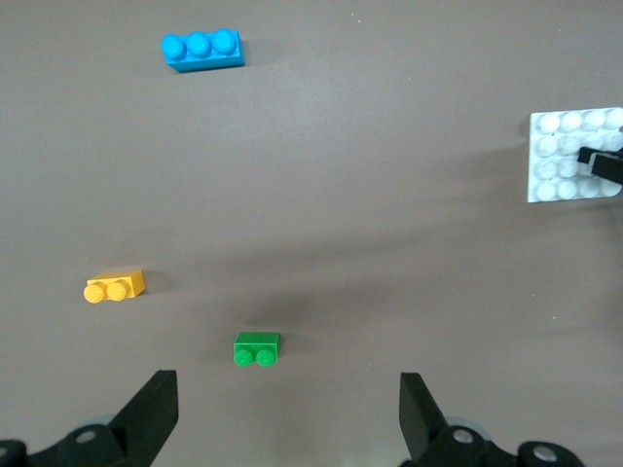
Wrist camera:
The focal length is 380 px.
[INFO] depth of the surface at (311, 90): 51.9cm
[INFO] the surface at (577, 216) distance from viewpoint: 56.5cm
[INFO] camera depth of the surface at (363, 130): 53.1cm
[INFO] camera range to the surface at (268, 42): 50.6cm
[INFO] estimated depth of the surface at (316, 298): 57.6cm
